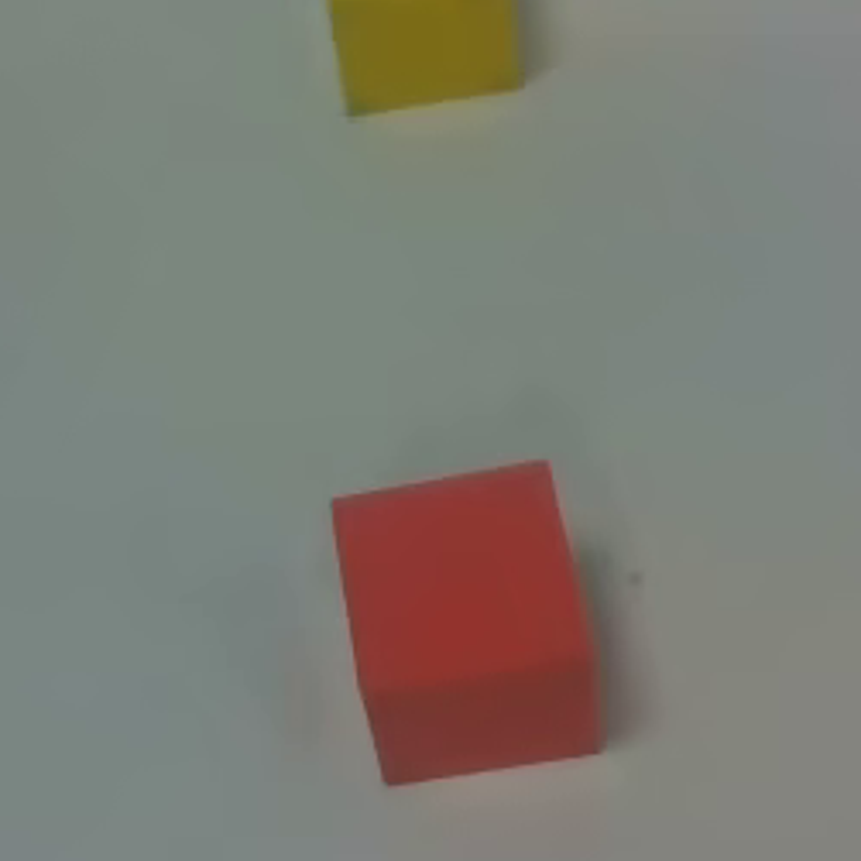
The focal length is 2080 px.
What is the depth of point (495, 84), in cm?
48.1
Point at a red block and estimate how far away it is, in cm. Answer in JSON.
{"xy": [461, 588], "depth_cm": 36.8}
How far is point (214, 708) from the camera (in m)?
0.401
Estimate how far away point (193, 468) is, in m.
0.436
